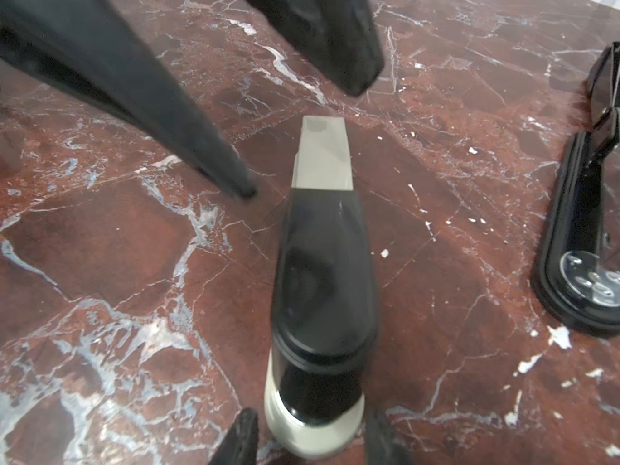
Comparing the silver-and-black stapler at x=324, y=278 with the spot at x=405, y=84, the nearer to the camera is the silver-and-black stapler at x=324, y=278.
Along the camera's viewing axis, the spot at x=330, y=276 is 8.0 centimetres out.
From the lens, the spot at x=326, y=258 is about 8.5 centimetres away.
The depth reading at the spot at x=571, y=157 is 20.7 centimetres.
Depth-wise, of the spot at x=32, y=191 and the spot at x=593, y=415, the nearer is the spot at x=593, y=415.
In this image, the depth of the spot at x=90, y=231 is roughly 16.2 centimetres.
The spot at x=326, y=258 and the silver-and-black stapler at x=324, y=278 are 0.7 centimetres apart.
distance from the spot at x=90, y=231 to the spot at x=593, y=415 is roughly 24.0 centimetres
